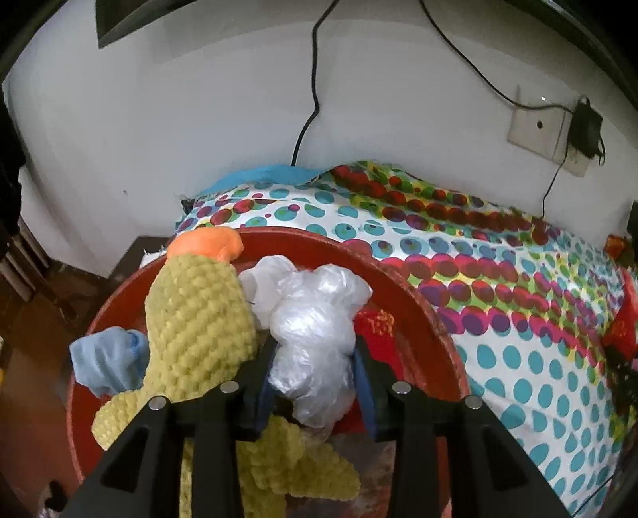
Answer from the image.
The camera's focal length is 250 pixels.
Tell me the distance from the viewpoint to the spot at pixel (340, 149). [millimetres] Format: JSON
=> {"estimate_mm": 296}
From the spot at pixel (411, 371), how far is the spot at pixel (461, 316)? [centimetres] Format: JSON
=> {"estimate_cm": 7.6}
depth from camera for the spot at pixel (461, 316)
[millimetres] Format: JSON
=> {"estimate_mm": 195}
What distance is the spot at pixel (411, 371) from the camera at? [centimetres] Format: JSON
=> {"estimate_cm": 16.9}
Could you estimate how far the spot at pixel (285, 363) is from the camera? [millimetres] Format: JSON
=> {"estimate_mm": 93}
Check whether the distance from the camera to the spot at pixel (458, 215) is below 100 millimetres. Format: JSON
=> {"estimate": false}
